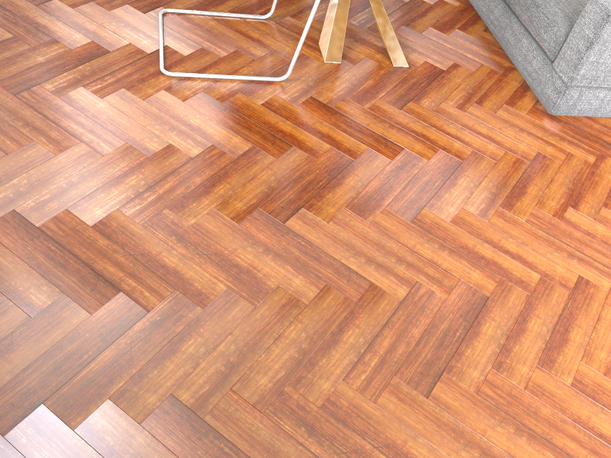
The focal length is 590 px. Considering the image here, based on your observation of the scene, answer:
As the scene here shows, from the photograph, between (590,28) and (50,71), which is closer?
(50,71)

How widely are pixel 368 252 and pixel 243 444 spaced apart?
0.95 metres

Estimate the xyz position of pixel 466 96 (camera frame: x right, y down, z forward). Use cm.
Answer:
(92, -75, 336)

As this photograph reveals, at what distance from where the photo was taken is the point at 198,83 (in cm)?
301

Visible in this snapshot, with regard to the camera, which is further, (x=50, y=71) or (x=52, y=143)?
(x=50, y=71)

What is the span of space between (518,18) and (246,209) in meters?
2.37

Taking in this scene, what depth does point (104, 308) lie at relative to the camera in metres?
2.04

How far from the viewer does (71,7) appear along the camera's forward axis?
3273mm

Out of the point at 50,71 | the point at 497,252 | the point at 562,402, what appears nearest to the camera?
the point at 562,402

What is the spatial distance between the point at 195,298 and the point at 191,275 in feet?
0.34

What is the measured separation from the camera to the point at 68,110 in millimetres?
2696

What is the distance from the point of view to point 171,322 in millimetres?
2046

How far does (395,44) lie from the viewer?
11.5 ft

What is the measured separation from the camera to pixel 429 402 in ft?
6.60

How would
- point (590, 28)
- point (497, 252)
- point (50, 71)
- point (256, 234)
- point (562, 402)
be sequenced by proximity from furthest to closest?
1. point (590, 28)
2. point (50, 71)
3. point (497, 252)
4. point (256, 234)
5. point (562, 402)

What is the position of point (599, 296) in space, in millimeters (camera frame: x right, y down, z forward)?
(1239, 286, 2487)

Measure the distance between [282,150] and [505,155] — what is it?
1178mm

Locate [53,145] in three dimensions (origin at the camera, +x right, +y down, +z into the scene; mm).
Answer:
(-1082, -360, 2530)

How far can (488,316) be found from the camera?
231 cm

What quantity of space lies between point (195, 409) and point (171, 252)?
0.64m

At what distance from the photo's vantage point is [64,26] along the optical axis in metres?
3.14

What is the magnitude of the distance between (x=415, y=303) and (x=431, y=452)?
23.1 inches

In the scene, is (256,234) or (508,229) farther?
(508,229)
